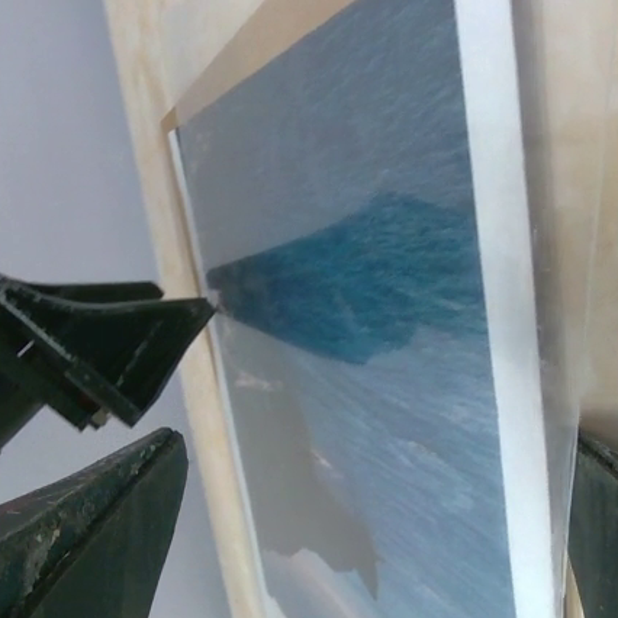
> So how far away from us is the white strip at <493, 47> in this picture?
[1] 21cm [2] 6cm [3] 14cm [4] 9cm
[3] 14cm
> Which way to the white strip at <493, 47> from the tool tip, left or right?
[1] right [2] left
[1] right
